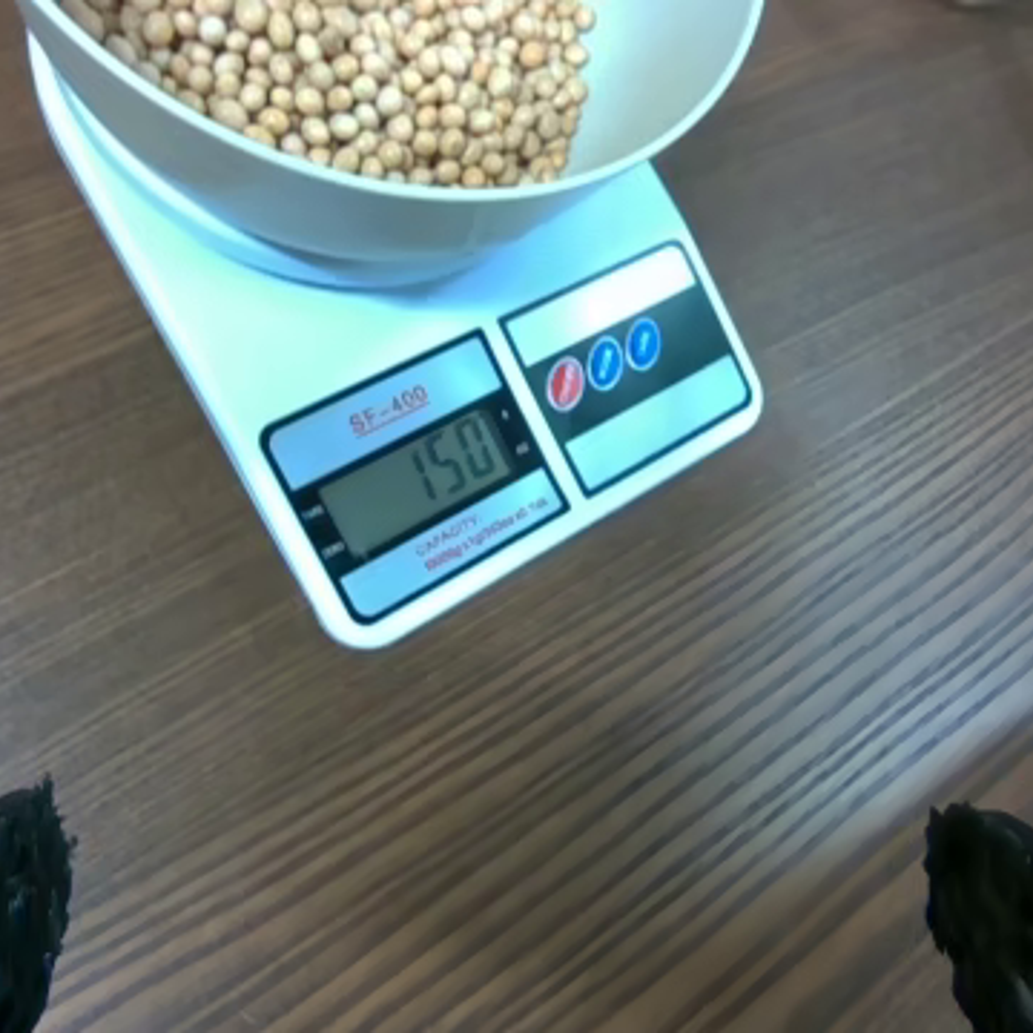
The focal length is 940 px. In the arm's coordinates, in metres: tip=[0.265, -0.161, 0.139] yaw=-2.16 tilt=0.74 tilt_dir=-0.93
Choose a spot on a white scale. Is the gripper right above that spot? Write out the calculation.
White scale: pixel (451, 414)
Spot straight below the gripper: (337, 780)
Gap right in the picture ≈ 0.022 m
Gap up in the picture ≈ 0.095 m
Picture right, in the arm's axes = (cos(yaw), sin(yaw)) = (cos(-2.16), sin(-2.16)) = (-0.556, -0.831)
Picture up, in the arm's axes = (-sin(yaw), cos(yaw)) = (0.831, -0.556)
Move = gap right × picture right + gap up × picture up = 0.022 × (-0.556, -0.831) + 0.095 × (0.831, -0.556) = (0.067, -0.071) m
Target = tip + move = (0.265, -0.161) + (0.067, -0.071) = (0.332, -0.232) m
Distance to move = √(0.067² + (-0.071)²) = 0.098 m
Lined up (within 0.02 m)? 0.098 ≥ 0.02, so no
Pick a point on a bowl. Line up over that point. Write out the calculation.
Bowl: pixel (670, 44)
Spot straight below the gripper: (337, 780)
Gap right in the picture ≈ 0.060 m
Gap up in the picture ≈ 0.175 m
Picture right, in the arm's axes = (cos(yaw), sin(yaw)) = (cos(-2.16), sin(-2.16)) = (-0.556, -0.831)
Picture up, in the arm's axes = (-sin(yaw), cos(yaw)) = (0.831, -0.556)
Move = gap right × picture right + gap up × picture up = 0.060 × (-0.556, -0.831) + 0.175 × (0.831, -0.556) = (0.112, -0.147) m
Target = tip + move = (0.265, -0.161) + (0.112, -0.147) = (0.377, -0.308) m
Distance to move = √(0.112² + (-0.147)²) = 0.185 m
Lined up to begin with (within 0.02 m)? 0.185 ≥ 0.02, so no
